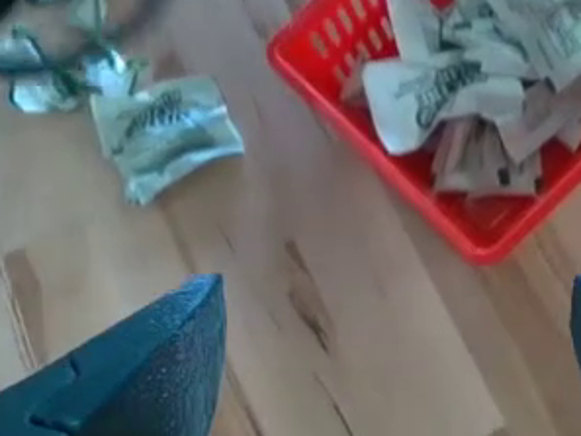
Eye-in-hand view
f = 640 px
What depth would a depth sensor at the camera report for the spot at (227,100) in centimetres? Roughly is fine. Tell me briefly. Looks like 30 cm.
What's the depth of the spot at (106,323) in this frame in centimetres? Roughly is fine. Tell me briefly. Its depth is about 30 cm.
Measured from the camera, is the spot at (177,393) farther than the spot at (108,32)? No
